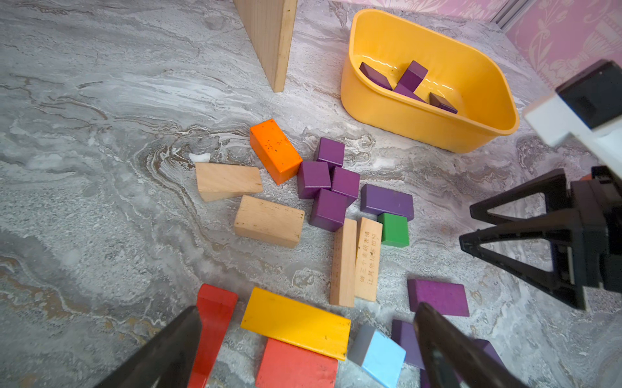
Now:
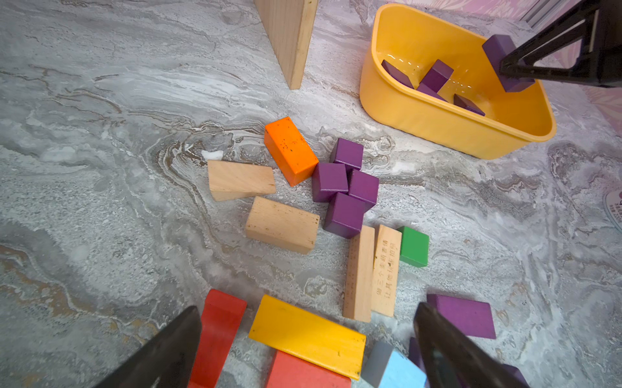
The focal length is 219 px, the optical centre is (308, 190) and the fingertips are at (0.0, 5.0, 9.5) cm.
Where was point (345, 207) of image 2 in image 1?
[328, 202]
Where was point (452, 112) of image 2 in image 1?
[426, 110]
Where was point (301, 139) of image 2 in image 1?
[285, 140]
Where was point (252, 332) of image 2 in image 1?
[244, 322]
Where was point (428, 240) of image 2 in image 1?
[407, 230]
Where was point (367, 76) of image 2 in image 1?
[346, 78]
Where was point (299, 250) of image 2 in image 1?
[287, 244]
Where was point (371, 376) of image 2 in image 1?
[356, 356]
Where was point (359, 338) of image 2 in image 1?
[345, 323]
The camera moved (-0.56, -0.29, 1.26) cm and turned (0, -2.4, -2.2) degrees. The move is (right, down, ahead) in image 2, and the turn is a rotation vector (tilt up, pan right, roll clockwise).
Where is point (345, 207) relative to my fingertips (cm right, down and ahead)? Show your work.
In image 1: (328, 202)
Lens distortion: small
Without the rotation = (328, 202) rotated by (0, 2.4, 2.2) degrees = (337, 203)
Parallax in x = 337 − 345 = -8 px, too small to triangulate
Depth by eye ≈ 20.6 cm
Right of the camera = (x − centre x) × depth ÷ focal length = (345 − 308) × 20.6 ÷ 219 = 3.5 cm
Down from the camera = (y − centre y) × depth ÷ focal length = (207 − 190) × 20.6 ÷ 219 = 1.6 cm
From the fingertips = (right, down, depth) − fingertips = (3.5, 1.6, 20.6) − (0.0, 5.0, 9.5) = (3.5, -3.4, 11.1) cm
Between the fingers? no
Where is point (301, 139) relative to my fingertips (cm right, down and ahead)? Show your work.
In image 1: (285, 140)
Lens distortion: small
Without the rotation = (285, 140) rotated by (0, 2.4, 2.2) degrees = (296, 139)
Parallax in x = 296 − 301 = -5 px, too small to triangulate
Depth by eye ≈ 22.5 cm
Right of the camera ≈ -0.7 cm
Down from the camera ≈ -4.9 cm
From the fingertips = (right, down, depth) − fingertips = (-0.7, -4.9, 22.5) − (0.0, 5.0, 9.5) = (-0.7, -9.9, 13.0) cm
Between the fingers? no
